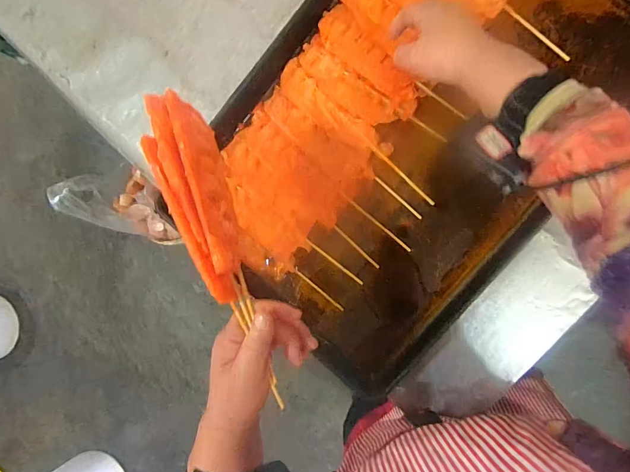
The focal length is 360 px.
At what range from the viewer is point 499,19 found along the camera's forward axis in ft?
1.49

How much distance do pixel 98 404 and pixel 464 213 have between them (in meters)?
1.64

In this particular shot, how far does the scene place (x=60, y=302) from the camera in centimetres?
142.8

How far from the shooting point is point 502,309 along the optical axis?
0.47 m

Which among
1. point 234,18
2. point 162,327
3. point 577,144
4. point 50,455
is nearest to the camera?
point 577,144

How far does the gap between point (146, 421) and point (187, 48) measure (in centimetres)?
133.4

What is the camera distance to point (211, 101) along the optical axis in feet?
1.74

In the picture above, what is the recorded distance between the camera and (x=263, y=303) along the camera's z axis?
0.33m

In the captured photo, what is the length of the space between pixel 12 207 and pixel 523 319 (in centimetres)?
185.2

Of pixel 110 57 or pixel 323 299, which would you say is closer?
pixel 323 299

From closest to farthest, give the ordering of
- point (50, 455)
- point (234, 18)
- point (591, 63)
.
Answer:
point (591, 63), point (234, 18), point (50, 455)

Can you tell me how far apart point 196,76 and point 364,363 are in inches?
18.75

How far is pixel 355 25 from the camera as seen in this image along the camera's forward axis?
47.9 cm

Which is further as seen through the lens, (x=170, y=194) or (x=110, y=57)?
(x=110, y=57)

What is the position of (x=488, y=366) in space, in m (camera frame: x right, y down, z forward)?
(0.230, 0.173, 0.476)

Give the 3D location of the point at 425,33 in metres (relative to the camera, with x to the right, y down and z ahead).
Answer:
(0.109, -0.200, 0.359)

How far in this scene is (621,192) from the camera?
0.840 feet

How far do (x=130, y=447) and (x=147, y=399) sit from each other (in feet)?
0.59

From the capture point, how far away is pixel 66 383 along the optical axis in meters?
1.49

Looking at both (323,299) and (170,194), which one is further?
(323,299)

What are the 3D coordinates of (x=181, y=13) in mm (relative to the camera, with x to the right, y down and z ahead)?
(-197, -330, 547)

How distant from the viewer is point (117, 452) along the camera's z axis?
1.33 metres

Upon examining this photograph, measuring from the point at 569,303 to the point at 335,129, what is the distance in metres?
0.37
